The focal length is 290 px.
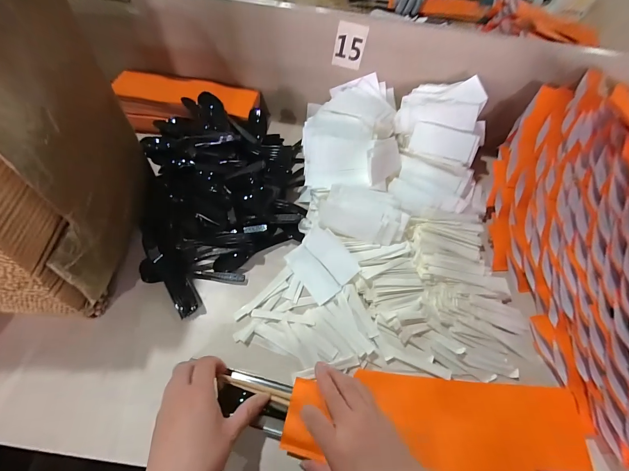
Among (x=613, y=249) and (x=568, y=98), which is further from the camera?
(x=568, y=98)

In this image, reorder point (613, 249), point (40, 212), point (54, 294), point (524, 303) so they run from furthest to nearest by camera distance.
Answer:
point (524, 303)
point (613, 249)
point (54, 294)
point (40, 212)

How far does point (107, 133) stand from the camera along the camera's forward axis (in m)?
0.368

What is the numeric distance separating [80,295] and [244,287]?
200 millimetres

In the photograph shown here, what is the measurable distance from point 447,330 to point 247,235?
0.328 metres

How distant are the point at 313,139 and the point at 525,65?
378mm

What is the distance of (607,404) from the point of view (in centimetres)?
34.2

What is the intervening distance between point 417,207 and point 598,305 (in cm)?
26.0

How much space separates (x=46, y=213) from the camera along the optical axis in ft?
1.002

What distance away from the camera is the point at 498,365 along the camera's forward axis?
1.342 ft

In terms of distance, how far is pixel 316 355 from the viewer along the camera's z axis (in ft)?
1.300

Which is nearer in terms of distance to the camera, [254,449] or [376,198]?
[254,449]

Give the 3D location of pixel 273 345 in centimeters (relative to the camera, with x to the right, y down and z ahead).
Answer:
(-5.6, 15.2, 40.2)

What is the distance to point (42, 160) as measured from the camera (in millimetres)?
284

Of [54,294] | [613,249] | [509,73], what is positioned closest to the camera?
[54,294]

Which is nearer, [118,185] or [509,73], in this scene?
[118,185]

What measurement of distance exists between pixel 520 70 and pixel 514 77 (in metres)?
0.013

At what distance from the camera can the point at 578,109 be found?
446 millimetres

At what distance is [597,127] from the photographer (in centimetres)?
41.6

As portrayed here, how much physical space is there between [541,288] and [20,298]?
0.692 metres

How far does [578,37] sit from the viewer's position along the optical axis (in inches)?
28.34

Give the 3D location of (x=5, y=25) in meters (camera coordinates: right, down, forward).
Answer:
(-0.263, -0.179, 0.248)

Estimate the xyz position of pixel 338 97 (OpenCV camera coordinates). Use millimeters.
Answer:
(46, -261, 549)
